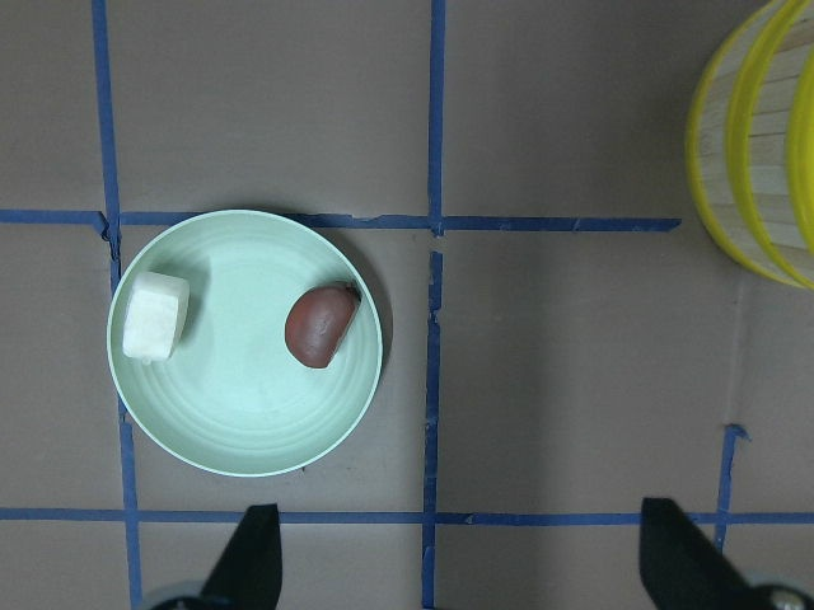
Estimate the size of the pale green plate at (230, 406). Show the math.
True span ≈ 19.6 cm
Edge pixels: (121, 282), (367, 405)
Span in pixels = √((367 − 121)² + (405 − 282)²) = 275 px
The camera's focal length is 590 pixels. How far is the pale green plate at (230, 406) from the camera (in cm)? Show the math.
Depth = focal length × true span ÷ span in pixels = 590 × 19.6 ÷ 275 = 42.1 cm
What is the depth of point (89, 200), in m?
0.44
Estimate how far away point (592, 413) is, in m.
0.47
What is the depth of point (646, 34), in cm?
42.1
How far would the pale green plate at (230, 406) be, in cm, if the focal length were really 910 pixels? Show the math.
Depth = focal length × true span ÷ span in pixels = 910 × 19.6 ÷ 275 = 64.9 cm
